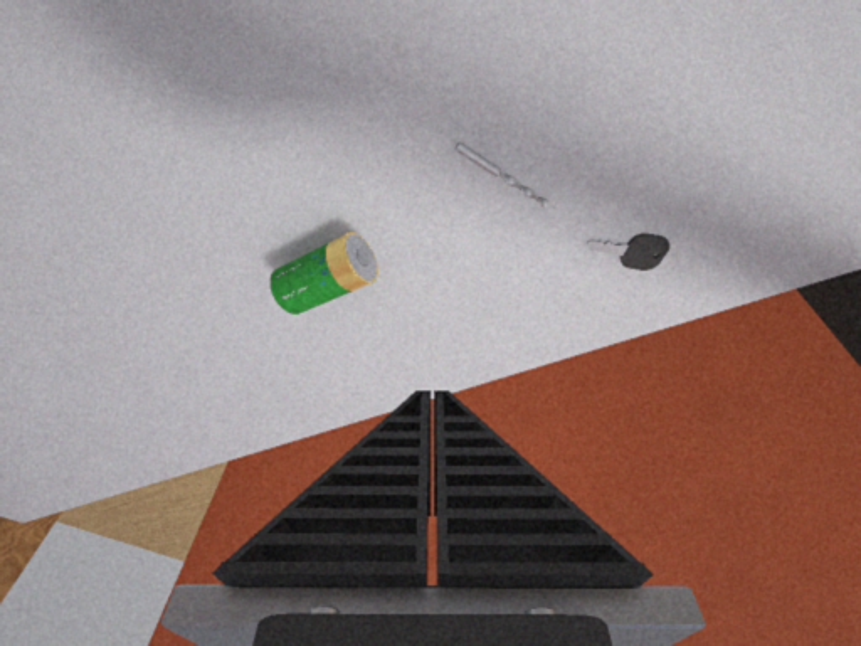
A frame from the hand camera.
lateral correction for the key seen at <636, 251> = right
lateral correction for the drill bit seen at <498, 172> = right
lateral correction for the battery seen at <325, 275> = left
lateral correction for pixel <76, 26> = left
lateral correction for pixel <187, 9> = left
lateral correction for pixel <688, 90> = right
